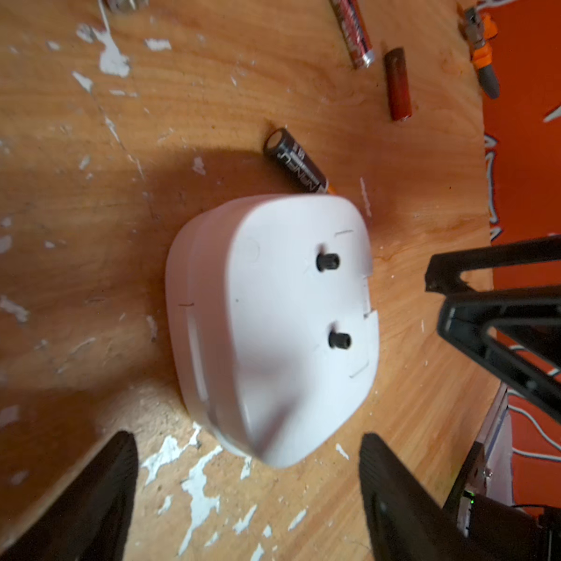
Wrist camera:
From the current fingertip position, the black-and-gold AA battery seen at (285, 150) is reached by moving 1.6cm to the right, 6.9cm up and 9.4cm forward.
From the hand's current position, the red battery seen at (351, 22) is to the right.
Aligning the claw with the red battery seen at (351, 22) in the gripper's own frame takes 6.2cm to the right and 13.0cm up.
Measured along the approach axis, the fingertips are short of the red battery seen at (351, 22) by 18.0cm.
